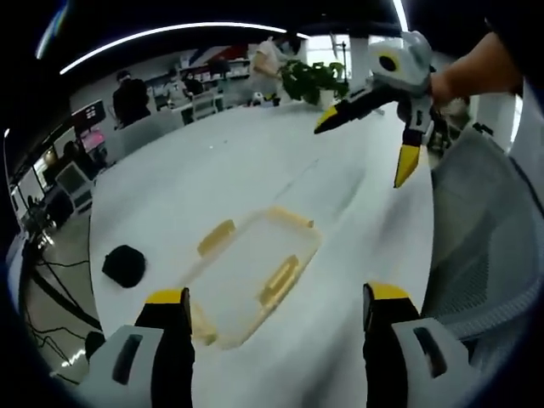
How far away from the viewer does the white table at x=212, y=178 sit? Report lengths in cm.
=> Approx. 38 cm
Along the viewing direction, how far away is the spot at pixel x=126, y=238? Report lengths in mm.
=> Approx. 254 mm
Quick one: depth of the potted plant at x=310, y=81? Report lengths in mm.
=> Approx. 704 mm
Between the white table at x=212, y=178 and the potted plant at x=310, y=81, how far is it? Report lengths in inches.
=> Approx. 27 in
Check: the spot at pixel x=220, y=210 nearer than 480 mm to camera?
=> Yes
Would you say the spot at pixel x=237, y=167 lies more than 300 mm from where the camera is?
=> Yes
